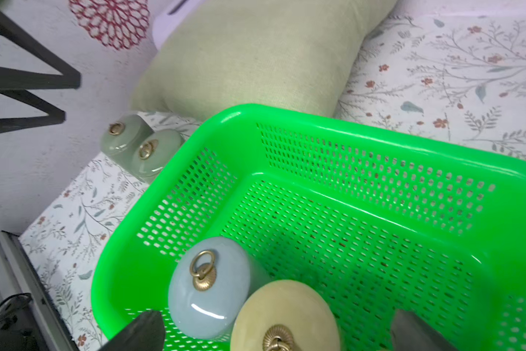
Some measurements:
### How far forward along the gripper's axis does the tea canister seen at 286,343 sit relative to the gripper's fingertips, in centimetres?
4.1 centimetres

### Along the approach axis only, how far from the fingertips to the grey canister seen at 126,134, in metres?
0.325 metres

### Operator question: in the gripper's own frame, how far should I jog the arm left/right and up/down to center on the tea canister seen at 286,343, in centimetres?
Right by 0.5 centimetres; down by 7.2 centimetres

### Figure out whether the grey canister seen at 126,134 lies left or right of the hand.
Left

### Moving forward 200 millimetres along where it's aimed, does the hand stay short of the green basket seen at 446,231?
Nope

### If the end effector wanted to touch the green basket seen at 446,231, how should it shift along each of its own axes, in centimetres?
Right by 16.7 centimetres; down by 6.0 centimetres; forward by 14.1 centimetres

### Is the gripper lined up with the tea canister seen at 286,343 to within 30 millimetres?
Nope

